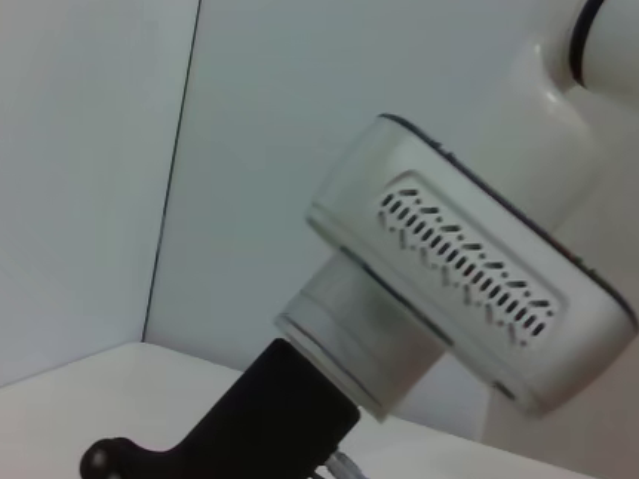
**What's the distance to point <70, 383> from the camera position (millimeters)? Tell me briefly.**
Roughly 861 mm from the viewpoint.

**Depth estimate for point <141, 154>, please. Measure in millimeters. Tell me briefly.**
The depth is 965 mm.

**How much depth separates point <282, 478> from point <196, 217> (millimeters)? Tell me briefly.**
667 mm farther.

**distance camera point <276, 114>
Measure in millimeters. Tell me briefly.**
About 1011 mm from the camera.

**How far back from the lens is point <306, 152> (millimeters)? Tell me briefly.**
1006 mm or so.

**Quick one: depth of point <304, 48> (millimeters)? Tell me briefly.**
Roughly 998 mm from the viewpoint.

